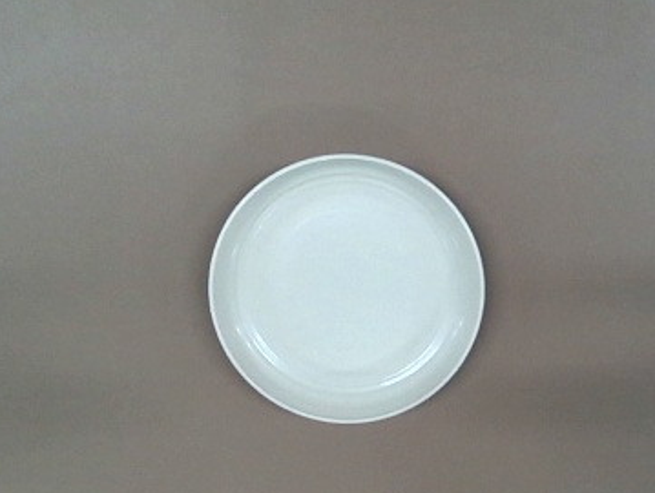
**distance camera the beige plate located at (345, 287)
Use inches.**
20.8 inches

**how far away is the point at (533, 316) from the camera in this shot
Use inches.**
20.6 inches

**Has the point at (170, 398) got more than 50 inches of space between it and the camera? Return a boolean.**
False

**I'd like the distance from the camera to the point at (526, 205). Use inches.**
20.1 inches

